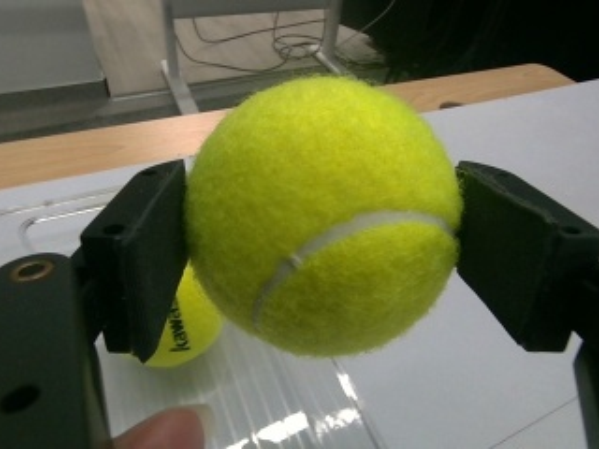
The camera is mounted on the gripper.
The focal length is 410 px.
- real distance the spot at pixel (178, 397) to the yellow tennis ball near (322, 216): 19 centimetres.
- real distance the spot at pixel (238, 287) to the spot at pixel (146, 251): 2 centimetres.
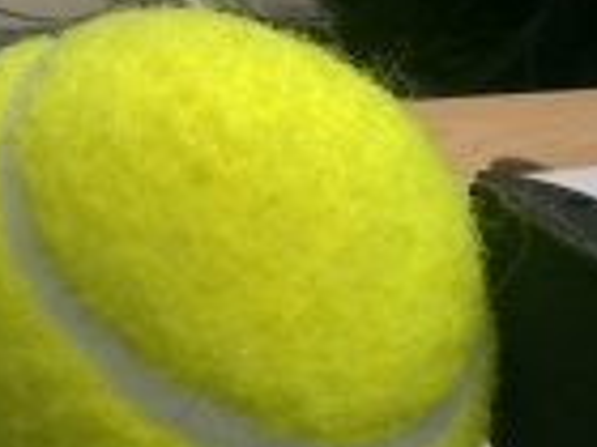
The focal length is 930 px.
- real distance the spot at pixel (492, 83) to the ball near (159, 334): 176 centimetres.
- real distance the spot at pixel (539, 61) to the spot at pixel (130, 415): 172 centimetres.
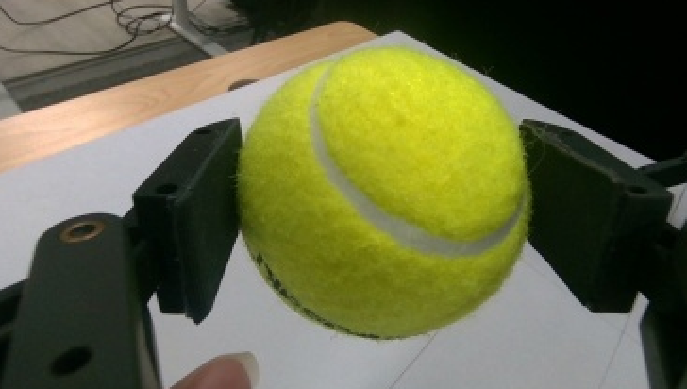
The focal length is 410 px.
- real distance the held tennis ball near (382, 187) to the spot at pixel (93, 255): 5 centimetres.
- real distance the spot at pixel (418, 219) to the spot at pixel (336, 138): 2 centimetres.
